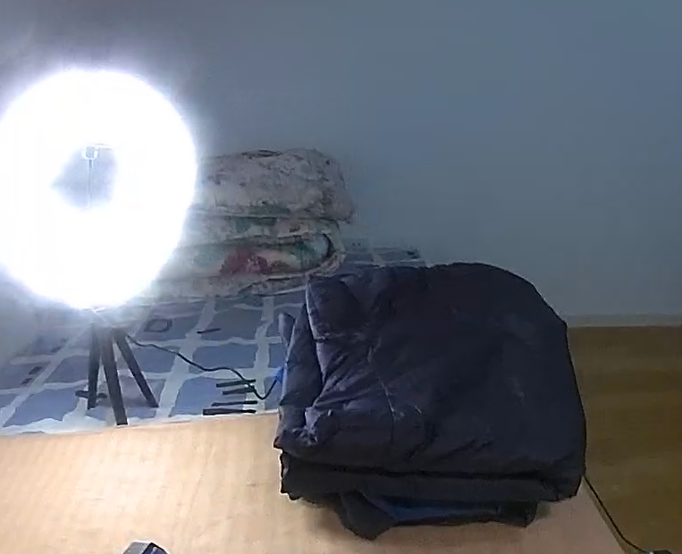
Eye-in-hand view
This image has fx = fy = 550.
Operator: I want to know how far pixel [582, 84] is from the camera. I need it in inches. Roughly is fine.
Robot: 61 in from the camera.
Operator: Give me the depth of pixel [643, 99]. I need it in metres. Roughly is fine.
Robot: About 1.56 m from the camera.
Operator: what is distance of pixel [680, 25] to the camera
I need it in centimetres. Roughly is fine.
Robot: Looks like 147 cm.
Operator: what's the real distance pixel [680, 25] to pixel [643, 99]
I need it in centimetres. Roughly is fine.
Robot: Just about 33 cm.
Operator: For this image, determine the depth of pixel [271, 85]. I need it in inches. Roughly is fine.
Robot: It's about 61 in away.
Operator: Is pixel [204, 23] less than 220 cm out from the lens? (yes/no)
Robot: Yes
